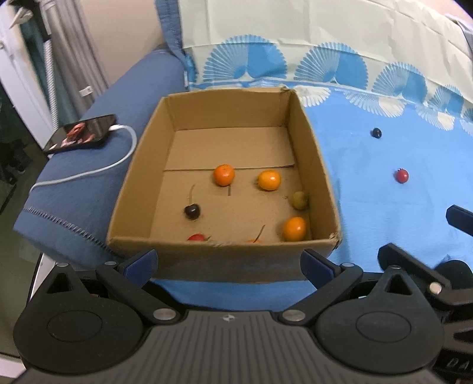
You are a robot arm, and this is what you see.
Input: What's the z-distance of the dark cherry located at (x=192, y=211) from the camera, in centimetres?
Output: Approx. 34.7 cm
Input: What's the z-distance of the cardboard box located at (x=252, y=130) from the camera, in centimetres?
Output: Approx. 48.0 cm
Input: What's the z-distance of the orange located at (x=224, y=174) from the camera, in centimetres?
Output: Approx. 38.2 cm
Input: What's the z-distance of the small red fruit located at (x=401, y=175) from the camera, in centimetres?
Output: Approx. 38.1 cm
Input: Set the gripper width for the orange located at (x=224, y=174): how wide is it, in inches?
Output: Approx. 1.5 in
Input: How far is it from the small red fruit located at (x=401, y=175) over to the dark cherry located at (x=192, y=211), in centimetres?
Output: Approx. 45.0 cm
